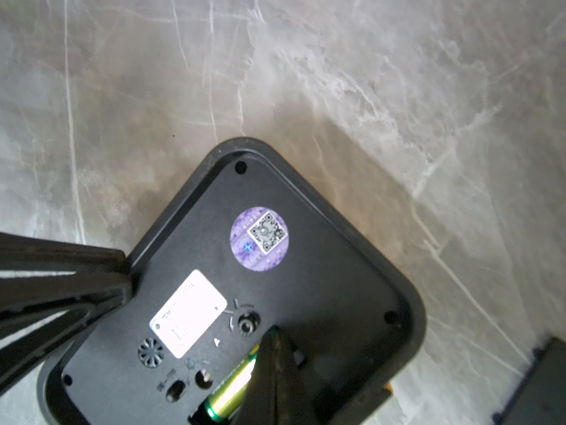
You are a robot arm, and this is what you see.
<question>Given the wrist camera frame, should the end effector be moved up or down to point directly at the green-gold AA battery at <232, 386>?</question>
<answer>down</answer>
<question>Should the jaws be shifted right to match up with the green-gold AA battery at <232, 386>?</question>
<answer>no</answer>
<question>Compute the depth of the green-gold AA battery at <232, 386> in camera coordinates.</question>
<answer>roughly 3.9 inches</answer>
